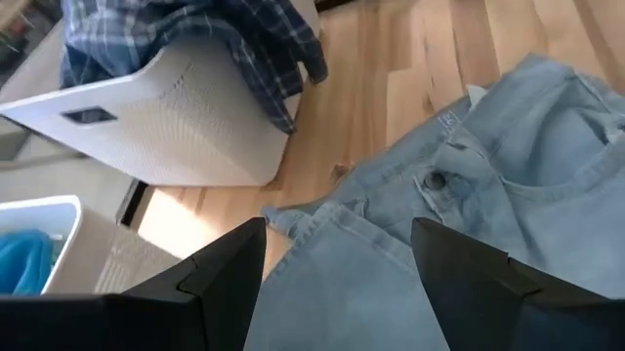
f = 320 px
What is the remaining forward travel for the fingers to reach the teal garment at x=24, y=244?
[A] 7.6 centimeters
[B] 12.2 centimeters
=> [B] 12.2 centimeters
how far do I still have to push forward to be even with the cloth at x=118, y=29
[A] 8.8 centimeters
[B] 26.3 centimeters
[C] 18.3 centimeters
[D] 12.7 centimeters
=> [C] 18.3 centimeters
What translation, sideways and vertical only, points the jaws at the teal garment at x=24, y=244?
[A] 24.5 centimeters to the right, then 8.1 centimeters down
[B] 24.5 centimeters to the left, then 8.1 centimeters up
[C] 24.5 centimeters to the right, then 8.1 centimeters up
[D] 24.5 centimeters to the left, then 8.1 centimeters down
=> [D] 24.5 centimeters to the left, then 8.1 centimeters down
is the cloth at x=118, y=29 more right than the gripper fingers
[A] No
[B] Yes
=> [A] No
